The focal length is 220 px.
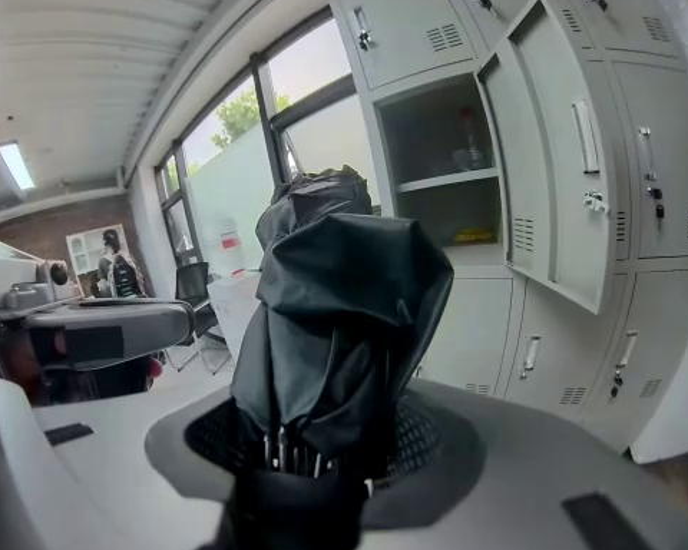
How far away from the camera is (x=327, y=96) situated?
3.632 ft

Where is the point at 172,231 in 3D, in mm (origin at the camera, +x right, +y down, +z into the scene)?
(-2586, -638, 2643)

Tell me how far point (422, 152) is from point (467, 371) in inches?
29.45

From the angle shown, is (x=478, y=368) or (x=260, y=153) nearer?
(x=478, y=368)

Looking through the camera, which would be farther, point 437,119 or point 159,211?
point 159,211

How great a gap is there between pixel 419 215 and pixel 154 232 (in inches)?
140.94

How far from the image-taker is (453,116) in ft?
2.037

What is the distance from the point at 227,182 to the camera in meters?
1.828

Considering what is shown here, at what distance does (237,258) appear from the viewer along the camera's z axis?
4.358 ft

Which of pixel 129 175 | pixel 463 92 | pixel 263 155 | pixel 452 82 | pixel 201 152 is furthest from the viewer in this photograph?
pixel 129 175

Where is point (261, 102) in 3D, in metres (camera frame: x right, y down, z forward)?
(-0.585, -1.282, 1.246)

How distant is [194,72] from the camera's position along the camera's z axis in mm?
1156

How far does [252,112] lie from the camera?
143.5 centimetres

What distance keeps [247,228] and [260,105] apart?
108.1cm

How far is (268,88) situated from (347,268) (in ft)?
6.328

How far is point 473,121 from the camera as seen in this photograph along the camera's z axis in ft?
1.834

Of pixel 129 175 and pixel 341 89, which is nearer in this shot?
pixel 341 89

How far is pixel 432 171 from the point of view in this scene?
73.9 centimetres

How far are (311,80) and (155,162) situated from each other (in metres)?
2.943

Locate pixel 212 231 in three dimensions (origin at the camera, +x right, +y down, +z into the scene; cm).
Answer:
(-83.6, -27.4, 121.2)

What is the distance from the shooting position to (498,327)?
474mm

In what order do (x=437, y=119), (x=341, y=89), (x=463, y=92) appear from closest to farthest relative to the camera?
(x=463, y=92)
(x=437, y=119)
(x=341, y=89)

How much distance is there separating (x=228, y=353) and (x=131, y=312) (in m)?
2.230
